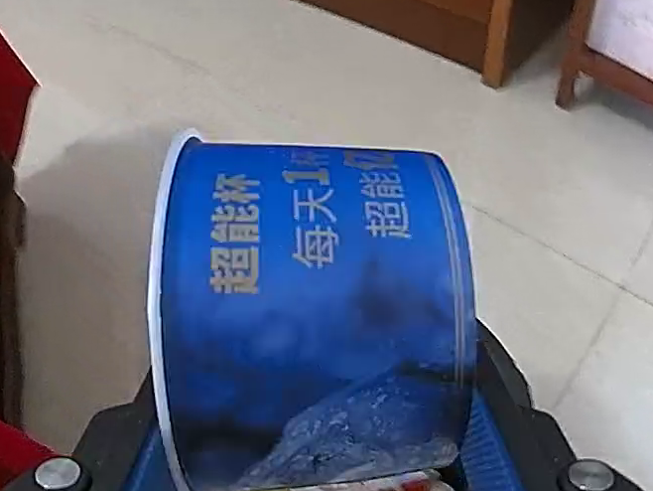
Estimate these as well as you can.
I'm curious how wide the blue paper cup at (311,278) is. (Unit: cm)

approximately 5.3 centimeters

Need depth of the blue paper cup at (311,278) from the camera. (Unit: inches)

approximately 3.8 inches

